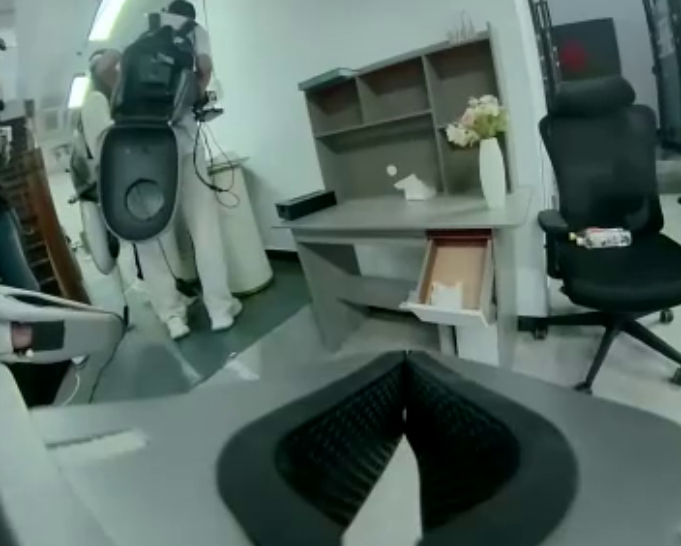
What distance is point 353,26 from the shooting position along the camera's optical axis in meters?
1.02

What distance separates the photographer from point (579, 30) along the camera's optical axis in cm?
193.3

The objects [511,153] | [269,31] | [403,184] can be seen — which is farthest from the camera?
[269,31]

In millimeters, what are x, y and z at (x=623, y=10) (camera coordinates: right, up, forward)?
(3109, 2900, 1452)

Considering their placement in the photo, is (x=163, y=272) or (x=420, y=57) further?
(x=163, y=272)

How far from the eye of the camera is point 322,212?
129.6 cm

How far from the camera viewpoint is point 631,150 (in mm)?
739

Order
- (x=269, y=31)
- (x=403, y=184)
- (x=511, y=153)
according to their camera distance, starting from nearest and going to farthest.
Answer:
1. (x=511, y=153)
2. (x=403, y=184)
3. (x=269, y=31)

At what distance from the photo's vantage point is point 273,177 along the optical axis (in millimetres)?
1779

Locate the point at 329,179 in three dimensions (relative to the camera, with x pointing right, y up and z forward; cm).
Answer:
(-6.2, 45.4, 139.8)

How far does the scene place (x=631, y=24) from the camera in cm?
148.5

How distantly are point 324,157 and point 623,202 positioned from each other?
4.525ft

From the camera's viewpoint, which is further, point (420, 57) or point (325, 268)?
point (325, 268)

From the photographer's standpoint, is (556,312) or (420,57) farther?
(556,312)

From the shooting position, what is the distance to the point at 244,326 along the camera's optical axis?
1417 mm

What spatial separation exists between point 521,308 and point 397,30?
1.32 meters

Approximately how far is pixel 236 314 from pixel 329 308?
48.4 centimetres

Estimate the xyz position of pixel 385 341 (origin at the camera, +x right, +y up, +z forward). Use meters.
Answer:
(0.221, -0.352, 1.492)

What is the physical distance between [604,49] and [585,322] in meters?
3.55

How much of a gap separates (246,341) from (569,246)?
1382mm

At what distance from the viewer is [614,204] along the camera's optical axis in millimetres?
848

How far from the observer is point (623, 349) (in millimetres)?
854

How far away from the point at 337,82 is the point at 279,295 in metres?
1.11
